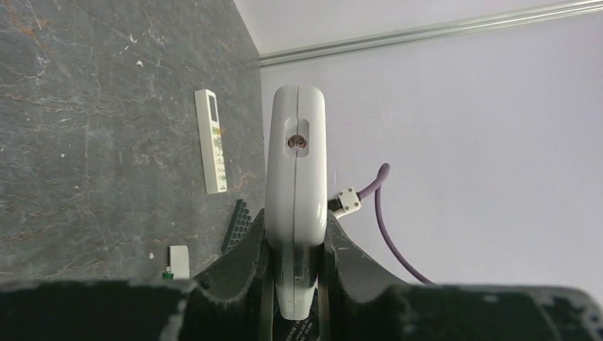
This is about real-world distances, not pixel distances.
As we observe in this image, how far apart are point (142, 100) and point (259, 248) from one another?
32.5 cm

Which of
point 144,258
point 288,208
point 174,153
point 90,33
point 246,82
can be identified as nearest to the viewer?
point 288,208

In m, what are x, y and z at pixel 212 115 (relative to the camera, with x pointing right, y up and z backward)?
(-0.130, 0.079, -0.507)

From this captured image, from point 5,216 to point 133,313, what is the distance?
240mm

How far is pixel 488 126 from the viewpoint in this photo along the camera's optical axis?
0.847 m

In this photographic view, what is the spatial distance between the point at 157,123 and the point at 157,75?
0.058 m

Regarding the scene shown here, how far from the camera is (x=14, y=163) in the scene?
0.716 ft

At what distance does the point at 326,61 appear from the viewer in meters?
0.978

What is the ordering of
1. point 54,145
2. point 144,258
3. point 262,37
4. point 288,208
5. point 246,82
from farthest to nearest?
1. point 262,37
2. point 246,82
3. point 144,258
4. point 54,145
5. point 288,208

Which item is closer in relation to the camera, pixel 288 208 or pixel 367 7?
pixel 288 208

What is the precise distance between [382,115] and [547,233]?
458 millimetres

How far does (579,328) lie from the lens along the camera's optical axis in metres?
0.032

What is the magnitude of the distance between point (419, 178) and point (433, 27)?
0.414 m

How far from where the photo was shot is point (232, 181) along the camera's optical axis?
0.609 meters

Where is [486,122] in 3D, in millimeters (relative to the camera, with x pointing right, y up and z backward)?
(453, 118, -851)

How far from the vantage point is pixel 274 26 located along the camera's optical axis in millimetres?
886

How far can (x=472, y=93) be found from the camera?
2.876 feet

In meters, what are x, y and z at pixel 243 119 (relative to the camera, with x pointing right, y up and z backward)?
(-0.120, 0.106, -0.724)

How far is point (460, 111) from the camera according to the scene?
0.870 m

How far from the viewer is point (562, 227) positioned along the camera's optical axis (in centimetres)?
75.6

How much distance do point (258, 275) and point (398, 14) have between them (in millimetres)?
936

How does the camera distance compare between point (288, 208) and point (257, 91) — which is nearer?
point (288, 208)

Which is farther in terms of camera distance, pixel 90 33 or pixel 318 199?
pixel 90 33
